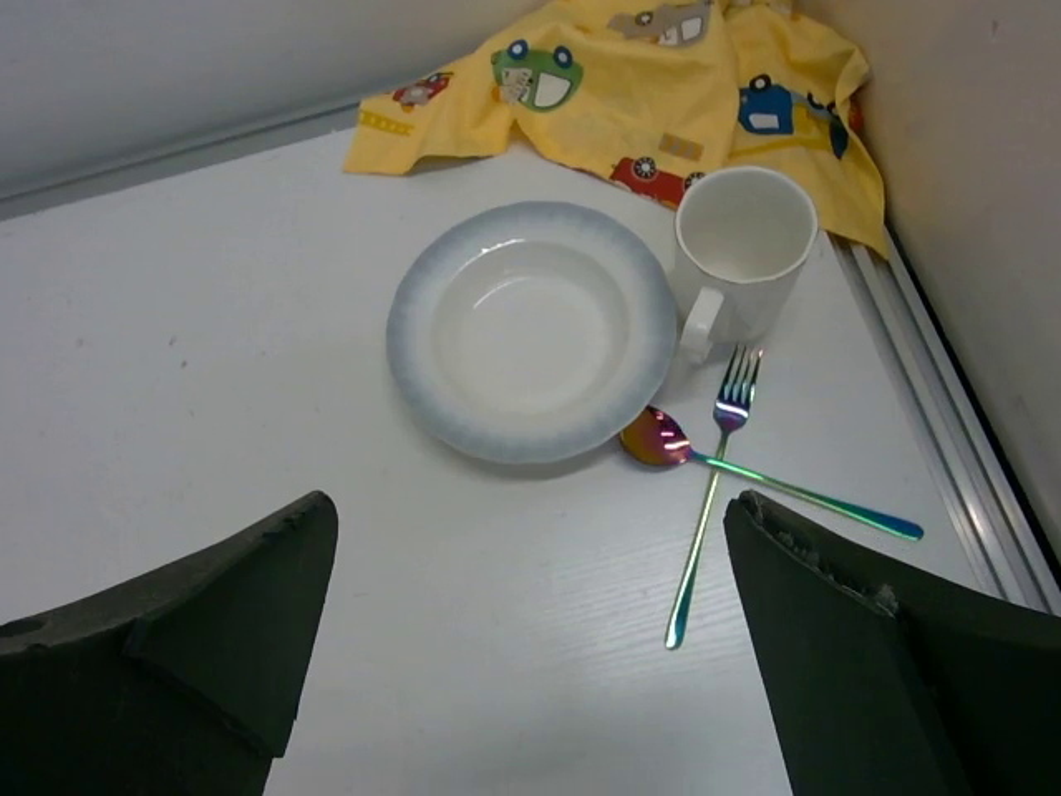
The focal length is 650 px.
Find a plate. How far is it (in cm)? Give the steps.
Pixel: (532, 324)
Edge pixels: (400, 392), (663, 274)
Size in the image = sqrt((663 - 400)^2 + (392 - 274)^2) = 288 px
Physical size ≈ 21.1 cm
Distance from the camera = focal length * physical size / size in the image = 650 * 21.1 / 288 = 47.6 cm
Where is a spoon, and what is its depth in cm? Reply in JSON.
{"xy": [654, 438], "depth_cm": 44.9}
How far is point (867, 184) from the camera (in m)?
0.533
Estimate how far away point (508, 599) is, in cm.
43.7
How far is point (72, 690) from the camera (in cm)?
6.4
